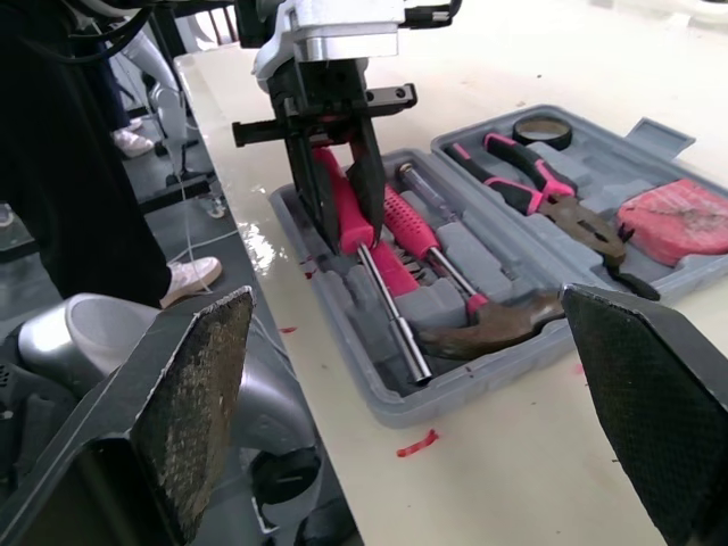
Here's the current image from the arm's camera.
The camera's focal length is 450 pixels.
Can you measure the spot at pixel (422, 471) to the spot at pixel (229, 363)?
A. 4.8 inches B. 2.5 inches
A
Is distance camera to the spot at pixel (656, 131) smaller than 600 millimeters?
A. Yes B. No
A
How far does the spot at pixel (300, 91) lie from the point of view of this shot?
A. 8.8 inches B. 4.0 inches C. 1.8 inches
A
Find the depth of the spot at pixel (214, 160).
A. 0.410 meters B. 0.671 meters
A
